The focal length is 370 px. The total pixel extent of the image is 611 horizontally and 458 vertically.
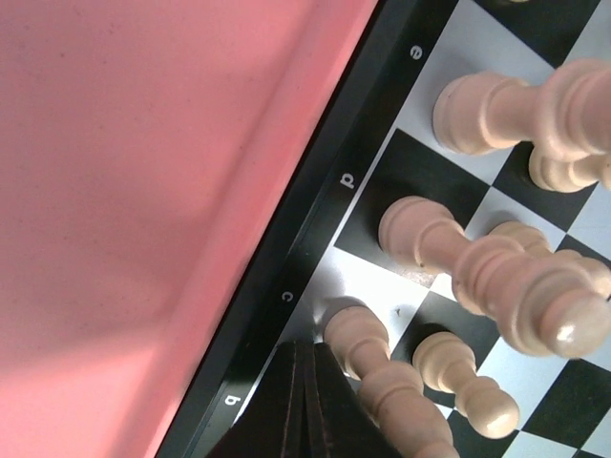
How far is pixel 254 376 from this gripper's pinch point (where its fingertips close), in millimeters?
13

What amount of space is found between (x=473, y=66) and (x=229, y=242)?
70 millimetres

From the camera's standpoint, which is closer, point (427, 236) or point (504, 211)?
point (427, 236)

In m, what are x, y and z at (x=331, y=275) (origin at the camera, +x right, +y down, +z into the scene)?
(0.007, 0.011, 0.092)

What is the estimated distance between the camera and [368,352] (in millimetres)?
85

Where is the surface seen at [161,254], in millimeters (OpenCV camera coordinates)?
(-35, 6, 94)

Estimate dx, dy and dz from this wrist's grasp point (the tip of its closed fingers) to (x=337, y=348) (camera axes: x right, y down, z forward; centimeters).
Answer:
(0.8, -0.6, -0.5)

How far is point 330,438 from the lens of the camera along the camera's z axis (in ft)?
0.17

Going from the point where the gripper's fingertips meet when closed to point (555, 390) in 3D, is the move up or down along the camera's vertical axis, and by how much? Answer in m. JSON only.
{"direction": "down", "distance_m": 0.019}

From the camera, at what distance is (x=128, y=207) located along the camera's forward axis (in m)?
0.09

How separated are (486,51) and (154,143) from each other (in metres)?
0.08

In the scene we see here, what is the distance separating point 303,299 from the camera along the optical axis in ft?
0.30

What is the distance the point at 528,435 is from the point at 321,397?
106 mm

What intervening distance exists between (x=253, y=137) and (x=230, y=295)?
0.04 meters

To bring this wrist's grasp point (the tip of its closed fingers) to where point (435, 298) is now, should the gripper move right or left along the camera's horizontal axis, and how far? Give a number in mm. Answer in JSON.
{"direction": "right", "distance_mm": 36}

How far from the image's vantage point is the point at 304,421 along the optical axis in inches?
2.59

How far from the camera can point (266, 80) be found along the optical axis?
0.289ft

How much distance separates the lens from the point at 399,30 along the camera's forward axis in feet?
0.26

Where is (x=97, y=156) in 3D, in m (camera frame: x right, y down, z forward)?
(-0.046, -0.017, 0.084)

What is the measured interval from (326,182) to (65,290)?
6.9 centimetres

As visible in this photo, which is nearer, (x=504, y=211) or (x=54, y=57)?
(x=54, y=57)

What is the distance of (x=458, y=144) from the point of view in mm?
83

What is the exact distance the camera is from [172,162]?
3.48 inches
